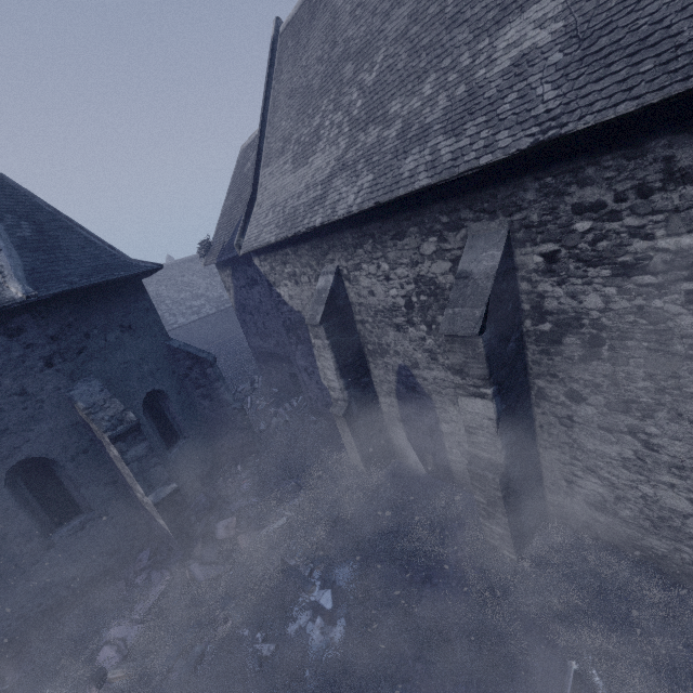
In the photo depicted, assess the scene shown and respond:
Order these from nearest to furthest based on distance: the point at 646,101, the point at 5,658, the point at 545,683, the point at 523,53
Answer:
1. the point at 646,101
2. the point at 523,53
3. the point at 545,683
4. the point at 5,658

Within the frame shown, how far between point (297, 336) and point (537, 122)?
9.16 metres

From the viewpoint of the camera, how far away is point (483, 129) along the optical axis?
454 centimetres

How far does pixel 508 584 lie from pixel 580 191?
6.17 m

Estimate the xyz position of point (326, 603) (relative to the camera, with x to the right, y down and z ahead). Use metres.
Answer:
(-0.39, 5.06, 6.82)

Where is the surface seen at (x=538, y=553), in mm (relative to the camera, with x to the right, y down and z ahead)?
(3408, 3677, 6145)

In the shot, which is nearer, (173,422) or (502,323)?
(502,323)

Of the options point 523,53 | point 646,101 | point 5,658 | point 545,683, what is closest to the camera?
point 646,101

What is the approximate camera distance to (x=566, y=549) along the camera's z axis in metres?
6.02

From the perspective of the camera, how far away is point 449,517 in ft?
25.4

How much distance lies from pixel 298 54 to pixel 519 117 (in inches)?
361

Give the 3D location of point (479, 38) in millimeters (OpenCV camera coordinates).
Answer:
(1954, -4539, 5105)

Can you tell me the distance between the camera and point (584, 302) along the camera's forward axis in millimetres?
4672

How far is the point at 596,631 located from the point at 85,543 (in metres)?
10.5

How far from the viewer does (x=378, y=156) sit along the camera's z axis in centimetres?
641

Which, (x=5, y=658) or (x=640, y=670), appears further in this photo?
(x=5, y=658)

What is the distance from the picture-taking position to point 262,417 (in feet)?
48.8

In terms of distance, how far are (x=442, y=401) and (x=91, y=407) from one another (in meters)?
7.89

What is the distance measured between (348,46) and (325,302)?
234 inches

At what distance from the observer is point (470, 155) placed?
461 cm

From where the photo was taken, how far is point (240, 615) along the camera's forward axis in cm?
696

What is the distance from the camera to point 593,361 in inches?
193

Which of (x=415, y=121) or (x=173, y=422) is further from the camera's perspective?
(x=173, y=422)
